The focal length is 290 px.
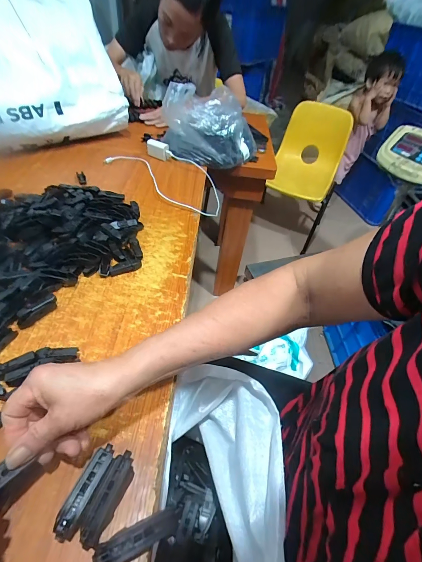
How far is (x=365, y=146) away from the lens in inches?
67.23

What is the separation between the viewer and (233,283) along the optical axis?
1320 millimetres

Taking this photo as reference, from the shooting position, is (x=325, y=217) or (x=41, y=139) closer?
(x=41, y=139)

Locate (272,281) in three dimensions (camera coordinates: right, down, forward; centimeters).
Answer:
(6.9, 0.0, 32.9)

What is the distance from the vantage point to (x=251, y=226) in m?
1.618

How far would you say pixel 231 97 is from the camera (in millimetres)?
784

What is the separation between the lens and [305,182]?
166.4 centimetres

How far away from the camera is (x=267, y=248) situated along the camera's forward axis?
1.658 meters

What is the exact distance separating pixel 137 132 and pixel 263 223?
3.107 feet

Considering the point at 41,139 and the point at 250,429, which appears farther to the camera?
the point at 41,139

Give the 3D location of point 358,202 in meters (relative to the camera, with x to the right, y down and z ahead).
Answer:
(0.867, -0.463, 1.729)

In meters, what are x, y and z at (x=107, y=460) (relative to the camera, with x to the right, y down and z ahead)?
(-0.102, 0.178, 0.290)

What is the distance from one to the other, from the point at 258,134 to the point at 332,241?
3.891 feet

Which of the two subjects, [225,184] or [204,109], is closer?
[204,109]

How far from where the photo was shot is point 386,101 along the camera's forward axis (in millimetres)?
1553

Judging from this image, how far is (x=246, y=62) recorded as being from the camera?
2.166 m

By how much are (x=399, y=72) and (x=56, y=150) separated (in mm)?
1707

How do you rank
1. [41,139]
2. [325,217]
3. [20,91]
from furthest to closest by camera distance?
[325,217] > [41,139] > [20,91]

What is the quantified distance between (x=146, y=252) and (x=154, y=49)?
0.967 metres

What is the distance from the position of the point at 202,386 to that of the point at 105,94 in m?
0.792

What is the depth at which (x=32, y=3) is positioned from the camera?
27.48 inches

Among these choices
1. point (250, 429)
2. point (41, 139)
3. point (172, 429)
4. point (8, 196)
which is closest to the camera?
point (250, 429)

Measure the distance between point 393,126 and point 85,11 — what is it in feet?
5.113
